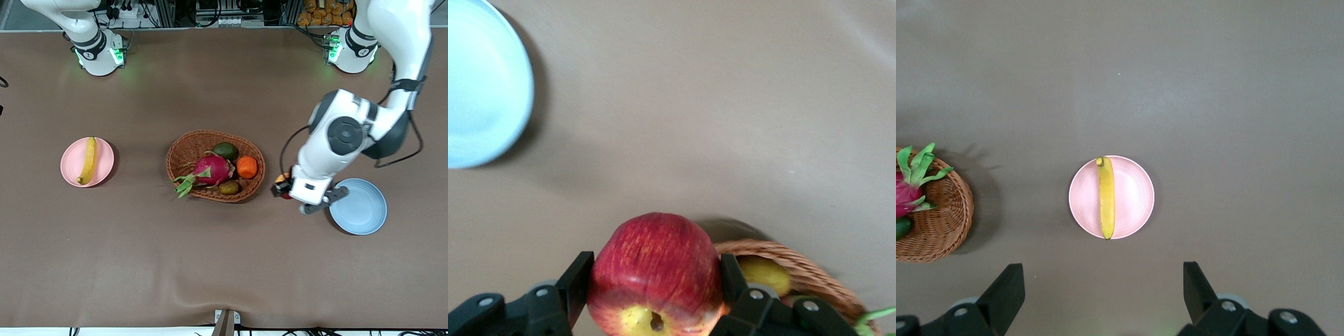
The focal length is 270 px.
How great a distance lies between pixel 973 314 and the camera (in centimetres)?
10.2

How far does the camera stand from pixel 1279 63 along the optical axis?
618 mm

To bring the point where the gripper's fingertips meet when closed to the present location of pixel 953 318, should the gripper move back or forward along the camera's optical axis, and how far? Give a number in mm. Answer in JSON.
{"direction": "back", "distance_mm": 65}

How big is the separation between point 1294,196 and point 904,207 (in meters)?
0.877

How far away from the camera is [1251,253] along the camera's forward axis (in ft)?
2.222

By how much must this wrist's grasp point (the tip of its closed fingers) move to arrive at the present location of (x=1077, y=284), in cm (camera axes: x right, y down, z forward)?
(-9.9, 22.9, 51.1)

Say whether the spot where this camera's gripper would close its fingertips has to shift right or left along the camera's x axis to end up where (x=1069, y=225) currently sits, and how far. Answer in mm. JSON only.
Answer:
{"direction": "left", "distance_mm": 114}

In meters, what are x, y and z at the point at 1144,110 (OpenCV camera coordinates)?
(0.052, -0.134, 0.624)

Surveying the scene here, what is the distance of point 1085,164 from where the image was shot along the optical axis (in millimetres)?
618

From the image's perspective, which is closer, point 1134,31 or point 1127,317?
point 1134,31

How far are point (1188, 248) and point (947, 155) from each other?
0.617 meters

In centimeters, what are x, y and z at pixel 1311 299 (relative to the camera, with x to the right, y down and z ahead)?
(49.4, 34.1, 69.9)

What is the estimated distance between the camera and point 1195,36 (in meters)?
0.606

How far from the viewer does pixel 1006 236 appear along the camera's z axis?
0.654 m

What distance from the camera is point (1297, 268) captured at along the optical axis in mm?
686

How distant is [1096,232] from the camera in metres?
0.643

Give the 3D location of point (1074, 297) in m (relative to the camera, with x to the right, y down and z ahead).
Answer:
(-0.120, 0.325, 0.680)

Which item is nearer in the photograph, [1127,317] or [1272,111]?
[1272,111]

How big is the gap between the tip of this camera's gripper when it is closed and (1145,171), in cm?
48.6

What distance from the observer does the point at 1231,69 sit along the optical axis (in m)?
0.617

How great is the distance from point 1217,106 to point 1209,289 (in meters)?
0.577

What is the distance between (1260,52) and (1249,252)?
48.1cm

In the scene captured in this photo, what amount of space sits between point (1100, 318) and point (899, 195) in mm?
531

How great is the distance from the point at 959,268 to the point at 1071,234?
0.290 metres
